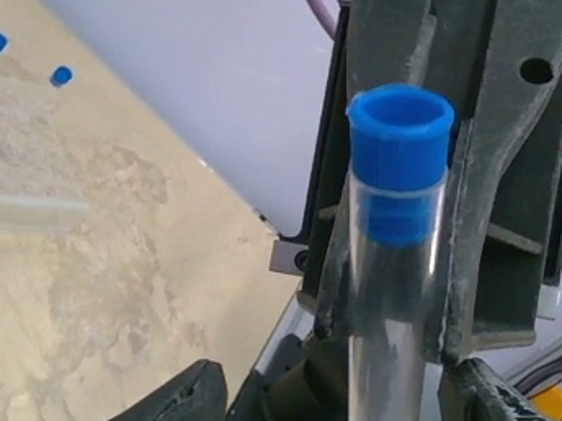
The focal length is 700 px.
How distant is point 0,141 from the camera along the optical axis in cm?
57.9

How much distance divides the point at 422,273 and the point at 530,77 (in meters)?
0.08

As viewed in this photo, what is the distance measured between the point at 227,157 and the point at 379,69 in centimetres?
71.1

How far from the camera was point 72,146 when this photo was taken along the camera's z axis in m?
0.68

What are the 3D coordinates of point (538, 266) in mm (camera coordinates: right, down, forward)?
(64, 14, 167)

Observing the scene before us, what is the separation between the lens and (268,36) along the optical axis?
0.79m

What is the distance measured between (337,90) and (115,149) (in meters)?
0.56

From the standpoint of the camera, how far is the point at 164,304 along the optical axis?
626 mm

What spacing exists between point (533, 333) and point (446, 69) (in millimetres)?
68

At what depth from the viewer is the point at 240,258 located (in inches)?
29.41

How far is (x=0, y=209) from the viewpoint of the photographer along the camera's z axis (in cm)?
54.4

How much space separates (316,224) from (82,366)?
1.298 feet

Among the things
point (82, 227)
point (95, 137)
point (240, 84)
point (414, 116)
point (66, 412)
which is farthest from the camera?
point (240, 84)

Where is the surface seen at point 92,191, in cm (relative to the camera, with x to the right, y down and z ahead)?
(-16.5, -1.6, 65.7)

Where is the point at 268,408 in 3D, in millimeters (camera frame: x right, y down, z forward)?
(-9, 171, 602)

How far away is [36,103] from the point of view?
68.2cm

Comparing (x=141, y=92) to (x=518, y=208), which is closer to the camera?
(x=518, y=208)

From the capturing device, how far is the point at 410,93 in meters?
0.09

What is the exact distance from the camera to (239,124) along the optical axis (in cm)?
84.4

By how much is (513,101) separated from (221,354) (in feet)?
1.71

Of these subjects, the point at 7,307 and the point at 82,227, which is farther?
the point at 82,227

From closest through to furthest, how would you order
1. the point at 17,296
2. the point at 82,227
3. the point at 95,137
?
the point at 17,296 → the point at 82,227 → the point at 95,137

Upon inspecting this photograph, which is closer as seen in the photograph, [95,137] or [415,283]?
[415,283]
